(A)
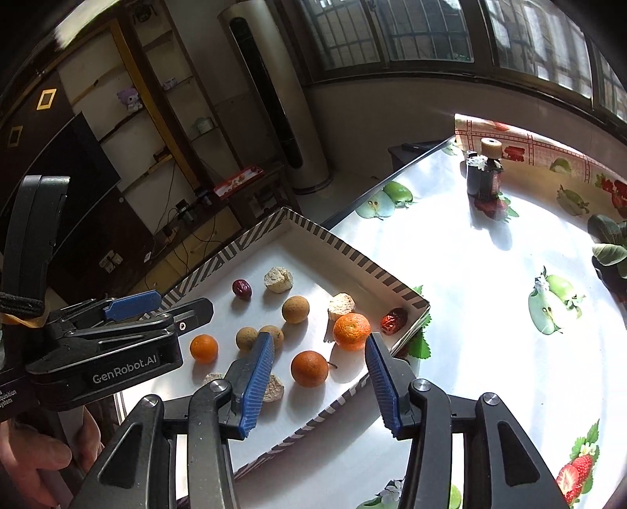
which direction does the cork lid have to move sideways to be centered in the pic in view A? Left
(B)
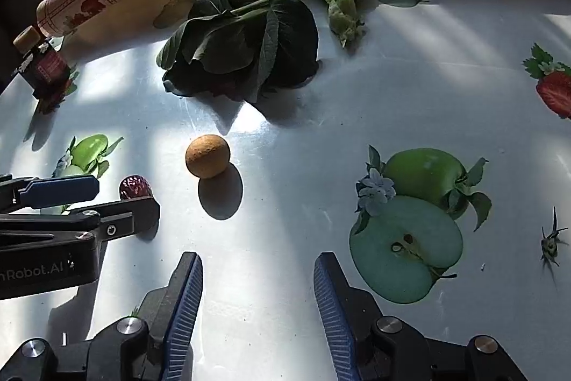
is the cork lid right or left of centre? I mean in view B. Left
